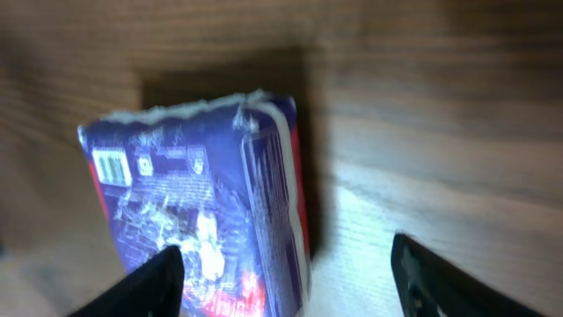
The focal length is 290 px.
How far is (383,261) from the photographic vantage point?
167 millimetres

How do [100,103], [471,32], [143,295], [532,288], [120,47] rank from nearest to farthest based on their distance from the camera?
[143,295] → [471,32] → [532,288] → [120,47] → [100,103]

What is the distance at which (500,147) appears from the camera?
0.123 metres

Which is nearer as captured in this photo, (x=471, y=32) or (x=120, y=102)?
(x=471, y=32)

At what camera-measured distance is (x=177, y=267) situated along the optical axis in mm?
88

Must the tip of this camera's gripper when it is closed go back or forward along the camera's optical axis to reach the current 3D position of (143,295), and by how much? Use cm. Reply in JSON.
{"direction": "back", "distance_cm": 2.7}

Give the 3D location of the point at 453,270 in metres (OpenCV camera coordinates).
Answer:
(0.041, 0.027, 0.066)

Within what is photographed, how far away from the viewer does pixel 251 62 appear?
0.160m

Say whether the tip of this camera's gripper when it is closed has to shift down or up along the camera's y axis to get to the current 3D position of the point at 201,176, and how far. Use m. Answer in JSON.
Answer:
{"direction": "up", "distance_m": 0.027}

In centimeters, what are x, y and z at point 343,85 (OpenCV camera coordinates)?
(3.2, -3.6, 14.3)

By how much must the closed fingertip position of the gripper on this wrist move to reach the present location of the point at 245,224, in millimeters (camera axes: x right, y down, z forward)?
(-13, -8, 20)

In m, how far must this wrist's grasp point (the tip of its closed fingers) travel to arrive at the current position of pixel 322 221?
0.085

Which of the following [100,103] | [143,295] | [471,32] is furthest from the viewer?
[100,103]

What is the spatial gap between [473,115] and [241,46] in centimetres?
12.0

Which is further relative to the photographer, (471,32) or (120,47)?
(120,47)

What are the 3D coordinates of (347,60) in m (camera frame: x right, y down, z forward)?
(0.033, -0.047, 0.138)

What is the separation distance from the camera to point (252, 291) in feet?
0.412

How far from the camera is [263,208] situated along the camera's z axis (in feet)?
0.372

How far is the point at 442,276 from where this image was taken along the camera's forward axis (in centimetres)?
6.4

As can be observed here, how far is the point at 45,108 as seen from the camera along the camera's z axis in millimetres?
267

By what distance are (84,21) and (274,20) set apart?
0.504ft

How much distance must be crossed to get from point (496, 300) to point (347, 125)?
104 millimetres

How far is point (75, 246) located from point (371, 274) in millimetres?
348

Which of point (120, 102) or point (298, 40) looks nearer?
point (298, 40)

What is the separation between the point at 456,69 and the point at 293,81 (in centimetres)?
7.6

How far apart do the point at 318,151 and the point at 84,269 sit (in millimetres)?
359

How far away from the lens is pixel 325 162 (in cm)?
16.2
